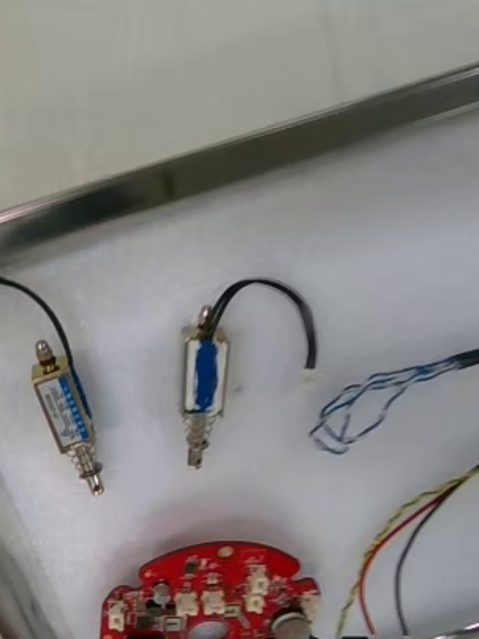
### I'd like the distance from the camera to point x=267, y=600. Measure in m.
~0.253 meters

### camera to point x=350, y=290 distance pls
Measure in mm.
~239 millimeters

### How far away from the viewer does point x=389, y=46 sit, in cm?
~22.3 centimeters

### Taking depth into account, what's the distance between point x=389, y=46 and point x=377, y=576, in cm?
~21.3 centimeters

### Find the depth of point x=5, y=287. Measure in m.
~0.208 meters

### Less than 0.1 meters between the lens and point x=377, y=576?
Nope

